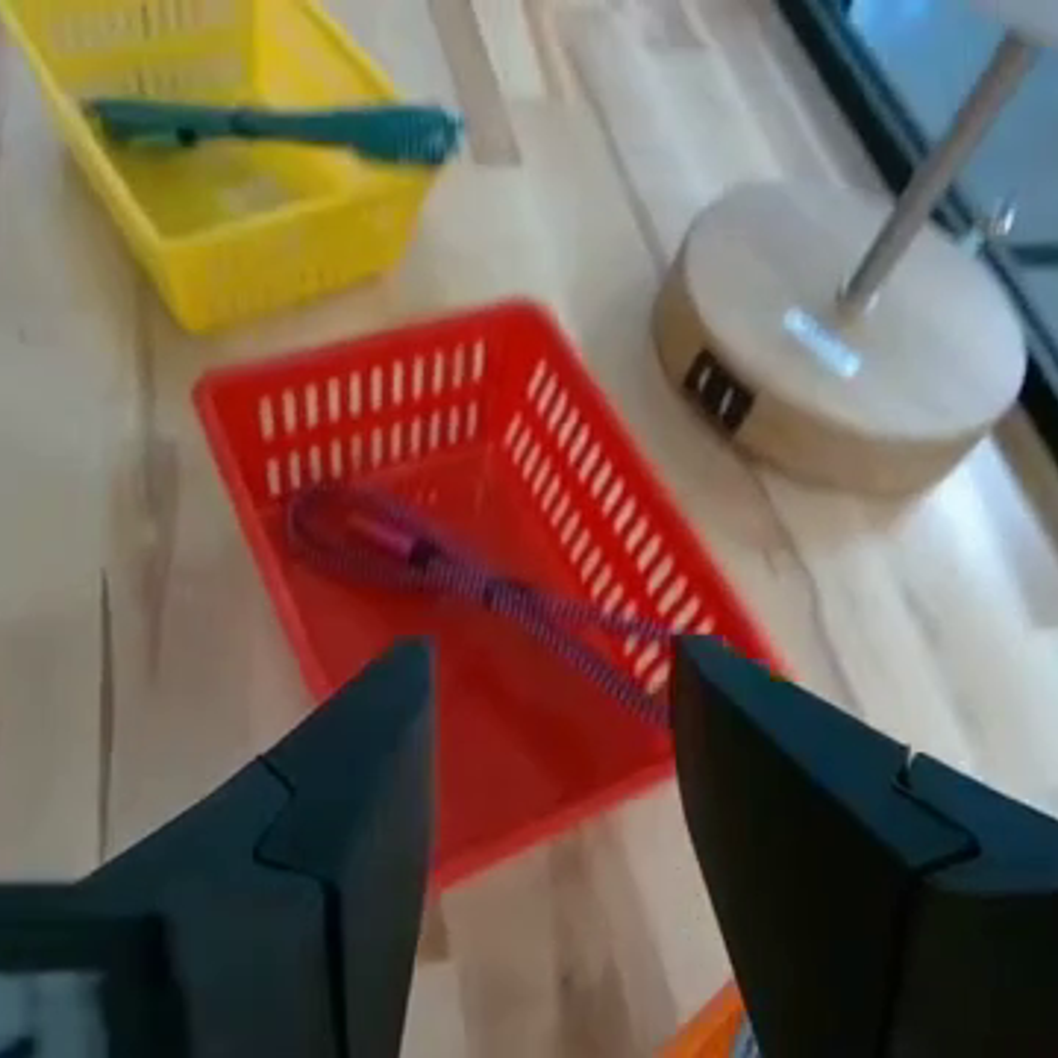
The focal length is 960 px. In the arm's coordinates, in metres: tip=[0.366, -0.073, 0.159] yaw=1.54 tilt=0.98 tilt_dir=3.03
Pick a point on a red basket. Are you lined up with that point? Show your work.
Red basket: at (451, 412)
Where the gripper would land, going straight down: (446, 970)
Offset right in the image ≈ -0.005 m
Offset up in the image ≈ 0.165 m
Image right, in the arm's axes = (cos(yaw), sin(yaw)) = (cos(1.54), sin(1.54)) = (0.031, 1.000)
Image up, in the arm's axes = (-sin(yaw), cos(yaw)) = (-1.000, 0.031)
Move = offset right × image right + offset up × image up = -0.005 × (0.031, 1.000) + 0.165 × (-1.000, 0.031) = (-0.165, 0.000) m
New position = tip + move = (0.366, -0.073) + (-0.165, 0.000) = (0.201, -0.073) m
Length of the move = √((-0.165)² + 0.000²) = 0.165 m
Lined up (within 0.02 m)? 0.165 ≥ 0.02, so no
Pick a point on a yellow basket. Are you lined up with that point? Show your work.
Yellow basket: at (263, 221)
Where the gripper would land, going straight down: (446, 970)
Offset right in the image ≈ -0.070 m
Offset up in the image ≈ 0.210 m
Image right, in the arm's axes = (cos(yaw), sin(yaw)) = (cos(1.54), sin(1.54)) = (0.031, 1.000)
Image up, in the arm's axes = (-sin(yaw), cos(yaw)) = (-1.000, 0.031)
Move = offset right × image right + offset up × image up = -0.070 × (0.031, 1.000) + 0.210 × (-1.000, 0.031) = (-0.212, -0.063) m
New position = tip + move = (0.366, -0.073) + (-0.212, -0.063) = (0.154, -0.136) m
Length of the move = √((-0.212)² + (-0.063)²) = 0.221 m
Lined up (within 0.02 m)? 0.221 ≥ 0.02, so no
